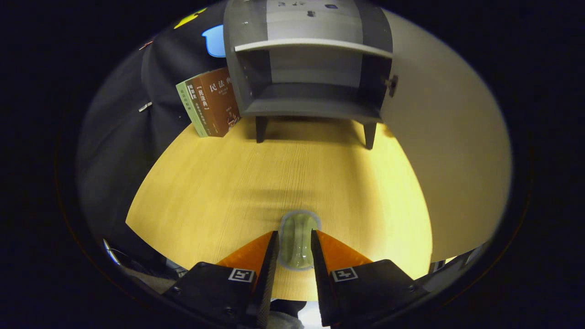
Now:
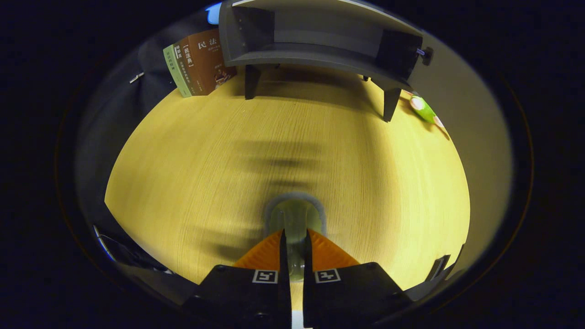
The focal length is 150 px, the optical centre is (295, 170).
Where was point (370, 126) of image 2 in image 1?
[355, 156]
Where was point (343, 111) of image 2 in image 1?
[333, 147]
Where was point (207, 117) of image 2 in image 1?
[228, 157]
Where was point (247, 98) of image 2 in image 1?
[258, 141]
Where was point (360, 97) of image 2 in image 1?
[347, 131]
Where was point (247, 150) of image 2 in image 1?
[264, 185]
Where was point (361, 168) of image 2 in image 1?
[348, 190]
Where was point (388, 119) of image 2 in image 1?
[370, 147]
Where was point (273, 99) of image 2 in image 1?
[278, 142]
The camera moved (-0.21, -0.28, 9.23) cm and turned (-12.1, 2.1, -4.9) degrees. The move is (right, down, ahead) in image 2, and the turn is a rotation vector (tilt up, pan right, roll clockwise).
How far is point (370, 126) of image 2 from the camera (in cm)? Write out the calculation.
Same point in image 1: (355, 156)
Lens distortion: too large to triangulate
Estimated depth ≈ 25.7 cm
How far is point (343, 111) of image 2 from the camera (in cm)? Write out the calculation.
Same point in image 1: (333, 147)
Lens distortion: too large to triangulate
Estimated depth ≈ 27.2 cm
